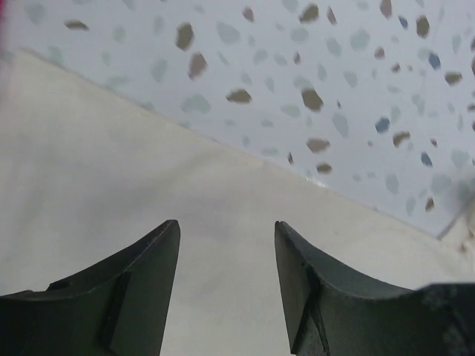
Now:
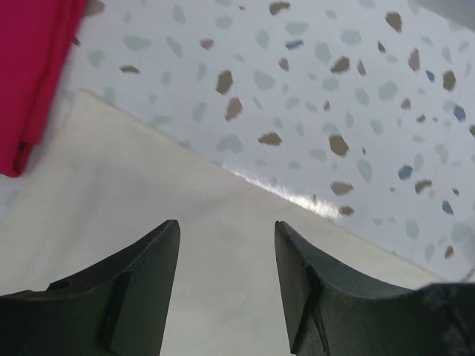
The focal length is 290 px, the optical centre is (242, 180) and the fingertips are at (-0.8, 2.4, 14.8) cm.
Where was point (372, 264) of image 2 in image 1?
[354, 223]
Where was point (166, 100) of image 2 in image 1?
[121, 59]
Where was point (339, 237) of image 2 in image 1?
[319, 197]
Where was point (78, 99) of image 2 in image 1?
[18, 61]
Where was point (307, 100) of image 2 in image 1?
[276, 53]
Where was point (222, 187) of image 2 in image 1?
[191, 150]
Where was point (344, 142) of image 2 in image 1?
[318, 97]
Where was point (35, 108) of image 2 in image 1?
out of view
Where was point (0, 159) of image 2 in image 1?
out of view
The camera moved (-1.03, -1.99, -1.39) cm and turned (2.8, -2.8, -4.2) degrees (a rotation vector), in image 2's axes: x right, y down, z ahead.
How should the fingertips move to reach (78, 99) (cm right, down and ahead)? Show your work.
Match in image 1: (18, 61)
Lens distortion: small
Without the rotation = (18, 61) rotated by (-2.8, 2.8, 4.2) degrees = (52, 66)
Disparity in y = 66 - 99 = -33 px
Pixels from centre = 66 - 180 = -114 px
Depth = (focal length × move down - pixels from centre × move ahead) / disparity = (290 × (-1.99) - (-114) × (-1.39)) / (-33) = (-577.1 - 158.46) / (-33) = -735.56 / (-33) = 22.3 cm
Right of the camera ≈ -12.8 cm
Down from the camera ≈ -6.3 cm
From the fingertips = (right, down, depth) - fingertips = (-12.8, -6.3, 22.3) - (-0.8, 2.4, 14.8) = (-12.0, -8.7, 7.5) cm
Between the fingers? no
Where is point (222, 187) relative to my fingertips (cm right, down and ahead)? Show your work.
Match in image 1: (191, 150)
Lens distortion: small
Without the rotation = (191, 150) rotated by (-2.8, 2.8, 4.2) degrees = (207, 161)
Disparity in y = 161 - 187 = -26 px
Pixels from centre = 161 - 180 = -19 px
Depth = (focal length × move down - pixels from centre × move ahead) / disparity = (290 × (-1.99) - (-19) × (-1.39)) / (-26) = (-577.1 - 26.41) / (-26) = -603.51 / (-26) = 23.2 cm
Right of the camera = (x - centre x) × depth / focal length = (222 - 242) × 23.2 / 290 = -1.6 cm
Down from the camera = (y - centre y) × depth / focal length = (187 - 180) × 23.2 / 290 = 0.6 cm
From the fingertips = (right, down, depth) - fingertips = (-1.6, 0.6, 23.2) - (-0.8, 2.4, 14.8) = (-0.8, -1.8, 8.4) cm
Between the fingers? no
